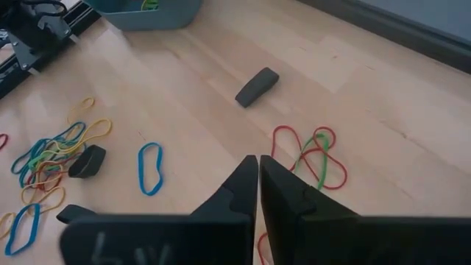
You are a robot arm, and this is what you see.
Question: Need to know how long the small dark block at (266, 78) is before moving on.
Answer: 60 mm.

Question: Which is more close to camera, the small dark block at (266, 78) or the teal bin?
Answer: The small dark block.

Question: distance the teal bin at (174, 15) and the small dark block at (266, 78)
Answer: 204 mm.

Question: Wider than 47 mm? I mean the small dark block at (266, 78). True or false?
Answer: False.

